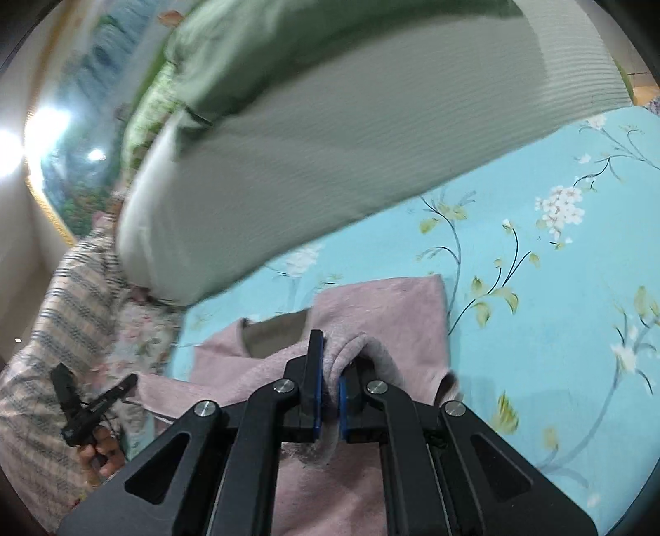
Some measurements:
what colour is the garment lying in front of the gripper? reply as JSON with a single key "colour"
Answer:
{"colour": "dusty pink"}
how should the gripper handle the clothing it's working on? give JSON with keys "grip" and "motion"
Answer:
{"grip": "pinch a fold of the fabric gently but firmly enough that it doesn't slip", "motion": "lift and move slowly so it doesn't stretch, bunch up or drag the bedding"}
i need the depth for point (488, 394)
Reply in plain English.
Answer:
The z-distance from the camera to point (488, 394) is 6.3 inches.
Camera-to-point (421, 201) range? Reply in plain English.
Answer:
Point (421, 201) appears at a camera distance of 13.9 inches.
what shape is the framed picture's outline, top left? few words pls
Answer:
straight-edged, looks rectangular
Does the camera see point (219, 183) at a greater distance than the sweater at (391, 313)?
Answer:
Yes
